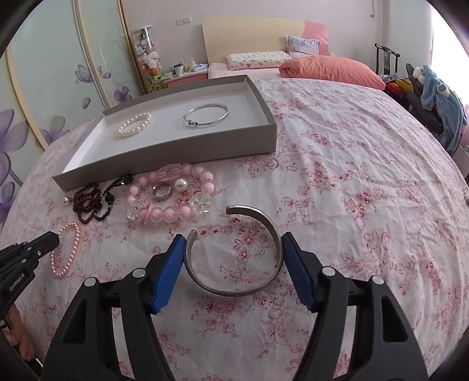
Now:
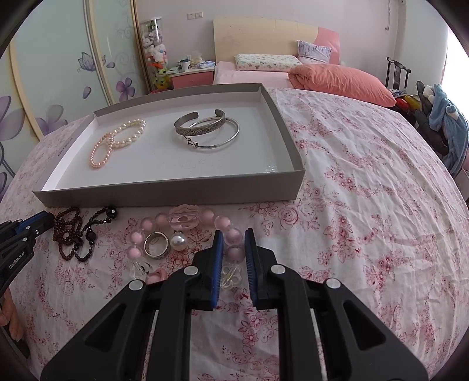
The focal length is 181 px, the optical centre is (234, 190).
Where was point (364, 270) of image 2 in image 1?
[342, 201]
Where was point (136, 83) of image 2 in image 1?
[132, 92]
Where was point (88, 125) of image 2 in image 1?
[98, 123]
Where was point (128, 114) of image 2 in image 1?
[134, 111]
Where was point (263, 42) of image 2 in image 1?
[252, 40]
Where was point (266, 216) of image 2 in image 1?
[252, 164]
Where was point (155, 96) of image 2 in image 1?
[155, 94]
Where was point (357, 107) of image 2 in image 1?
[337, 87]
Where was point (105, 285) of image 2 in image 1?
[121, 232]
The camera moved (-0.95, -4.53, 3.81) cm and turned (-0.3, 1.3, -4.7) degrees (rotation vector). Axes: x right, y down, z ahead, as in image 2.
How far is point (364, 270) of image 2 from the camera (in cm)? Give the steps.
Same point in image 1: (342, 201)
Lens distortion: too large to triangulate
Estimated depth ≈ 10.2 cm
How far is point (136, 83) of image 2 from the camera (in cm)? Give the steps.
Same point in image 1: (132, 92)
Lens distortion: too large to triangulate
Estimated depth ≈ 152.9 cm
